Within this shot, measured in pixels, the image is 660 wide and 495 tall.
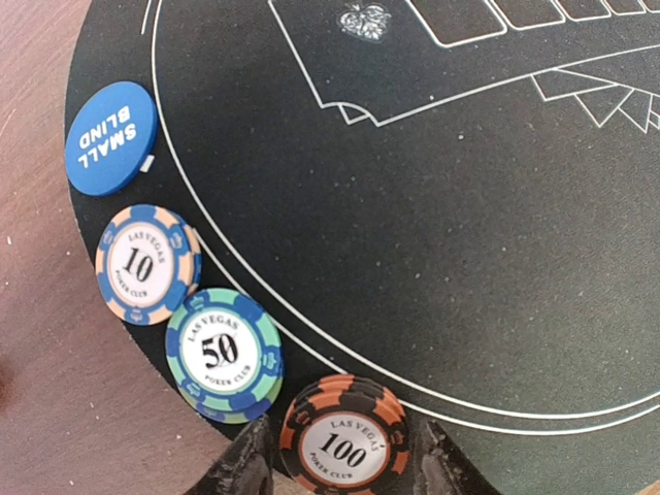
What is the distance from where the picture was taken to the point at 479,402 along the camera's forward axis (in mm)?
102

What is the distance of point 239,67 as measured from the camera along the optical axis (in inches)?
4.42

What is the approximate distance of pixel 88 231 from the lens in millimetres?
114

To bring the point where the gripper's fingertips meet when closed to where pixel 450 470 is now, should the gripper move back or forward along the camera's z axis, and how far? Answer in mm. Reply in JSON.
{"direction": "back", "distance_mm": 29}

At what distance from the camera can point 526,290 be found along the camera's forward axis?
10.2 cm

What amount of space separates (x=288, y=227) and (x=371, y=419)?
0.206 ft

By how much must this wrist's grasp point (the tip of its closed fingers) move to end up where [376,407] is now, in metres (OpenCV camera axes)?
(0.009, -0.011, -0.003)

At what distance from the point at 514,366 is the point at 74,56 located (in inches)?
9.32

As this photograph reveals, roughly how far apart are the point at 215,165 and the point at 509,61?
115 mm

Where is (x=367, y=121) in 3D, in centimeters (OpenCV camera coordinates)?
(0.9, -4.5, 10.8)

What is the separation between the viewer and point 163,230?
0.330 feet

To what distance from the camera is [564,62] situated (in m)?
0.104

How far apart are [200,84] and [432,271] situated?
0.352 ft

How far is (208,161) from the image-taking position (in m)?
0.111

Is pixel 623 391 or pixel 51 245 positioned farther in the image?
pixel 51 245

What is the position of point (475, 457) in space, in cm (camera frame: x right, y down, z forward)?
(4.8, 6.9, 10.1)

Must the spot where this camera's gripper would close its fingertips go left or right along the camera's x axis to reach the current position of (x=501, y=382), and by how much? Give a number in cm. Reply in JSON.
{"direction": "right", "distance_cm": 5.3}

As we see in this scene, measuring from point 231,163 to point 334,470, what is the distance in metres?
0.104

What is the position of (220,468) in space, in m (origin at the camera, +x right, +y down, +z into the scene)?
(-0.027, 0.048, 0.065)

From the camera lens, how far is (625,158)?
0.101 meters

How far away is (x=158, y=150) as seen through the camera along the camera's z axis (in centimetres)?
11.3

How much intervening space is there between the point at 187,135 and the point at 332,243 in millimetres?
66

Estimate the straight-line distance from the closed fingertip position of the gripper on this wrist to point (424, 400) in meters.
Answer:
0.029
